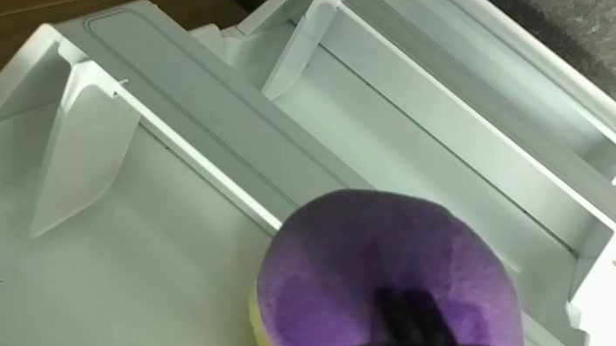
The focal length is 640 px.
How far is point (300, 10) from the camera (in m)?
0.658
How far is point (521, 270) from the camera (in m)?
0.692
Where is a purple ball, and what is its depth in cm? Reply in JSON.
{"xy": [367, 241], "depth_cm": 17.3}
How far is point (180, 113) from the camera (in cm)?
34.4
